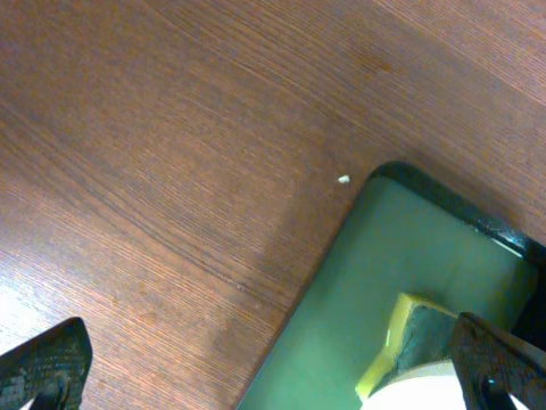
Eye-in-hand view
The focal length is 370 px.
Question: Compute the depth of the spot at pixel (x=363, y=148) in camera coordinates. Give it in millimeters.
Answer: approximately 312 millimeters

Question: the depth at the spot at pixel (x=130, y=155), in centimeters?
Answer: approximately 30.4 centimeters

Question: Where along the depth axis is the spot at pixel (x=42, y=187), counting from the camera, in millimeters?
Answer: approximately 301 millimeters

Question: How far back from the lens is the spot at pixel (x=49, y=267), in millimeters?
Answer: approximately 301 millimeters

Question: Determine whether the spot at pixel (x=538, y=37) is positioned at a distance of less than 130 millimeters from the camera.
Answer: no

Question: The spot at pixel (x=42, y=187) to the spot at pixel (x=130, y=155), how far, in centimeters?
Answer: approximately 7.6 centimeters

